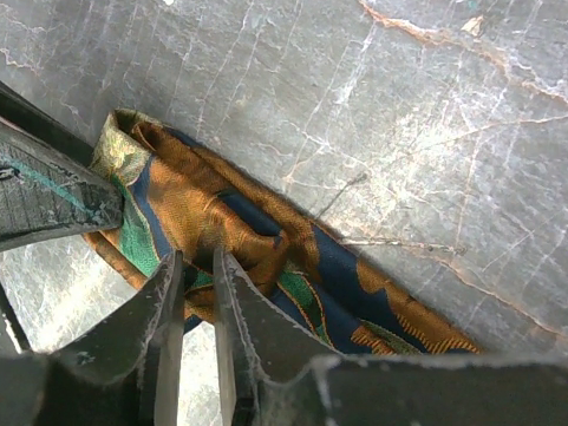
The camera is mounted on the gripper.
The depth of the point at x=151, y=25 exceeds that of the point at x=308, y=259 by 3.9 centimetres.
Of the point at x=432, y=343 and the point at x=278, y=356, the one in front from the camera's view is the point at x=278, y=356.
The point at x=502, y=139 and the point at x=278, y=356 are 8.6 centimetres apart.
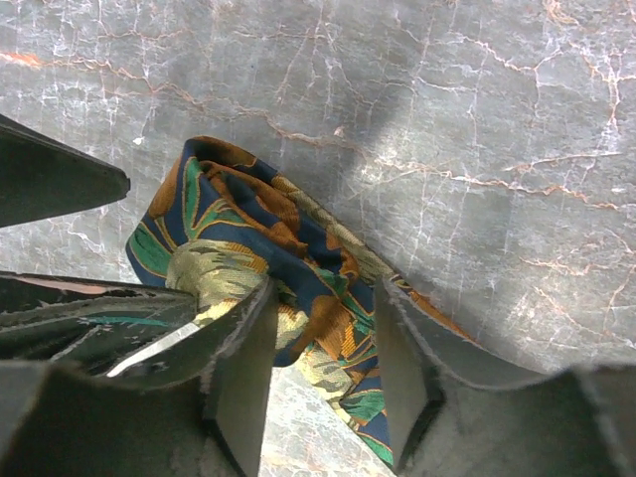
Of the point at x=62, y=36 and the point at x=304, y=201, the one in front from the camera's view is the point at x=304, y=201.
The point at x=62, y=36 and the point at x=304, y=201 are 16.3 centimetres apart.
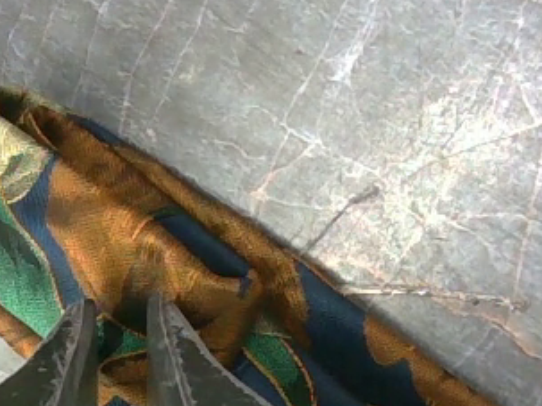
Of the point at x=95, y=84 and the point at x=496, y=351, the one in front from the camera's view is the point at x=496, y=351.
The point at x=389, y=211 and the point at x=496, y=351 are 3.0 centimetres apart.
